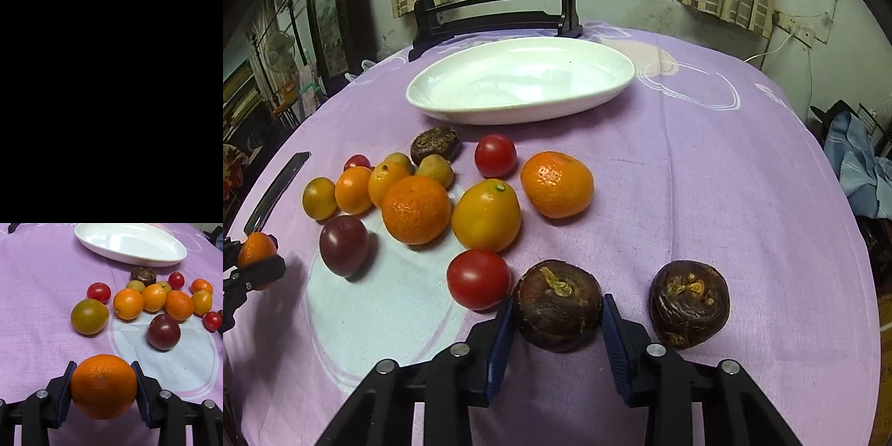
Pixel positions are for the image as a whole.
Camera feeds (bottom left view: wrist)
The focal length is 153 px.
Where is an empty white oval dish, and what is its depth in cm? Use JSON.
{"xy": [130, 241], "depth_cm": 31.9}
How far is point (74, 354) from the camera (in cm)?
15.4
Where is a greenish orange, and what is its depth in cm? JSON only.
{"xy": [89, 316], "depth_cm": 14.9}
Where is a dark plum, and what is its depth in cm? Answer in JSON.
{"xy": [163, 332], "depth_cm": 14.7}
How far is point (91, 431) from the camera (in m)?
0.113
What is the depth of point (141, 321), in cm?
18.9
